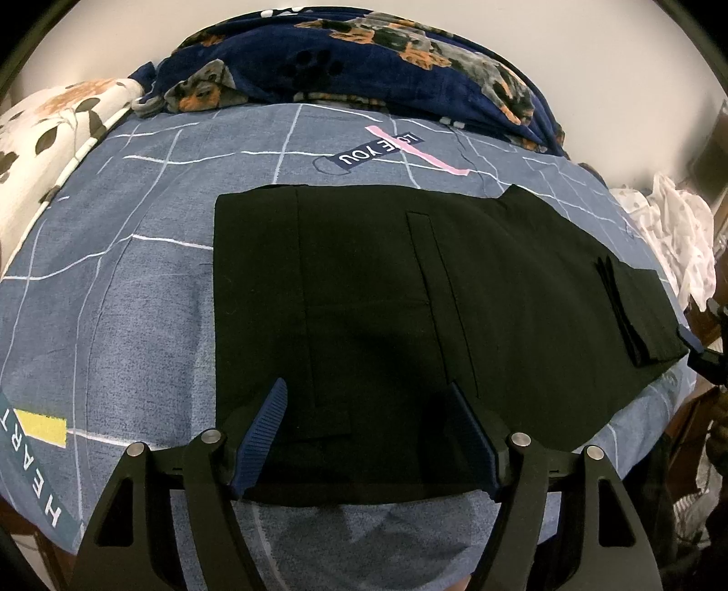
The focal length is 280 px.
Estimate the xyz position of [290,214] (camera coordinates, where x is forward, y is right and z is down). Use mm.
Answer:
(148, -41, -52)

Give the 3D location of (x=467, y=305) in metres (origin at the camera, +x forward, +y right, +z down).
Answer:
(0.149, 0.058, -0.001)

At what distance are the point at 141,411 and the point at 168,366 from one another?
0.03 metres

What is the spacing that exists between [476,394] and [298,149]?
259 millimetres

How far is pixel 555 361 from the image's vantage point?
148 millimetres

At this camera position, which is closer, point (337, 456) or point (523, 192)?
point (337, 456)

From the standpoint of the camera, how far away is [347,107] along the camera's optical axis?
322mm

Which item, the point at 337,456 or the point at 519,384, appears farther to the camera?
the point at 519,384

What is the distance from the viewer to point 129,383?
3.65 inches

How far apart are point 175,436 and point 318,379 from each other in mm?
76

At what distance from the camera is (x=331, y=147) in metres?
0.25

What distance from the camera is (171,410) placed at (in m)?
0.10

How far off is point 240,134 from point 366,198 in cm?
19.2

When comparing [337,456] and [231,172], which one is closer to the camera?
[337,456]

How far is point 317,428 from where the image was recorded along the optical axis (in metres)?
0.11

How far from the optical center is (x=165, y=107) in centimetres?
25.6

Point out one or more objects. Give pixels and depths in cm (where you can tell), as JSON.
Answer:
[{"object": "blue-grey bed cover", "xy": [137, 282], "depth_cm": 12.0}, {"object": "floral pillow", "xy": [41, 123]}, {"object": "dark blue dog-print blanket", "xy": [364, 59]}]

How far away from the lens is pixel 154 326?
4.53 inches
